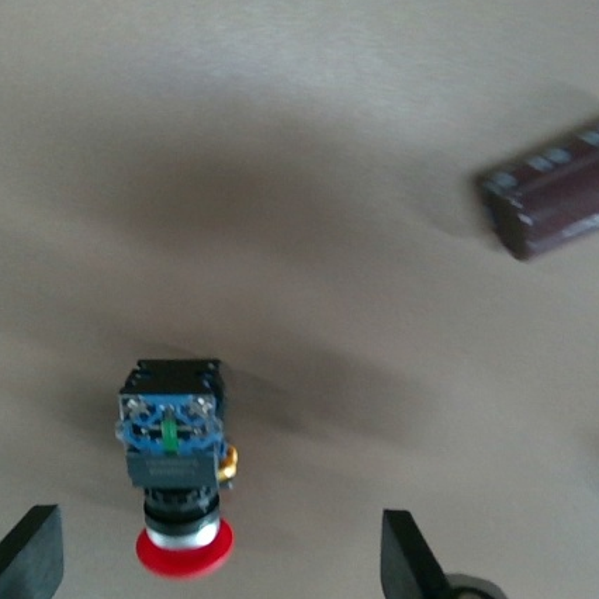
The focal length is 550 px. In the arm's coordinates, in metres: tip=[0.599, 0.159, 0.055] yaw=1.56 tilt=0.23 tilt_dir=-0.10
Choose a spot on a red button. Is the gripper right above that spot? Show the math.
Red button: at (175, 468)
Spot straight below the gripper: (236, 420)
Error right in the picture ≈ -0.021 m
Error up in the picture ≈ -0.003 m
Picture right, in the arm's axes = (cos(yaw), sin(yaw)) = (cos(1.56), sin(1.56)) = (0.011, 1.000)
Picture up, in the arm's axes = (-sin(yaw), cos(yaw)) = (-1.000, 0.011)
Move = error right × picture right + error up × picture up = -0.021 × (0.011, 1.000) + (-0.003) × (-1.000, 0.011) = (0.003, -0.021) m
Goal = tip + move = (0.599, 0.159) + (0.003, -0.021) = (0.602, 0.138) m
Length of the move = √(0.003² + (-0.021)²) = 0.021 m
Lined up (within 0.02 m)? 0.021 ≥ 0.02, so no
